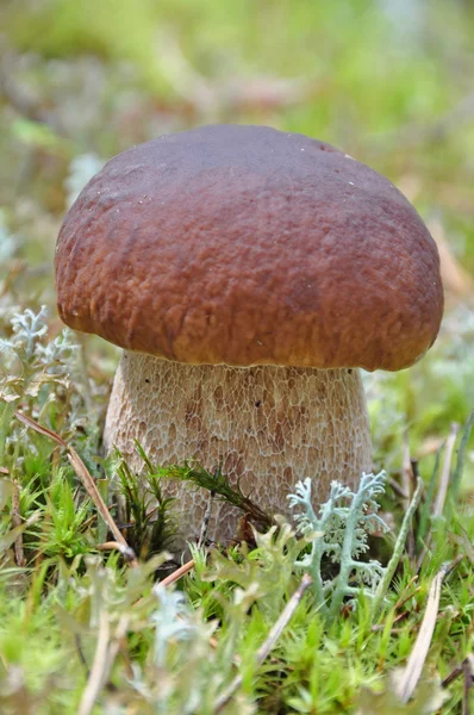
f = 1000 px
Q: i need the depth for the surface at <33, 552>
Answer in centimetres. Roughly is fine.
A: 21 cm from the camera.
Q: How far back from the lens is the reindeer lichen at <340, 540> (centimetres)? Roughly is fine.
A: Maybe 22 cm.
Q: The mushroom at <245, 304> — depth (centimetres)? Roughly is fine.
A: Looks like 20 cm.
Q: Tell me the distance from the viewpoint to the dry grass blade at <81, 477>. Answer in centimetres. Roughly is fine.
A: Maybe 22 cm.
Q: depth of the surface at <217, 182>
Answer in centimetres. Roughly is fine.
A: 21 cm.
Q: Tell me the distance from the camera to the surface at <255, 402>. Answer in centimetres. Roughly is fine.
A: Maybe 22 cm.
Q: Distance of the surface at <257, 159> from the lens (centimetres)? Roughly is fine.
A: The camera is 22 cm from the surface at <257, 159>.
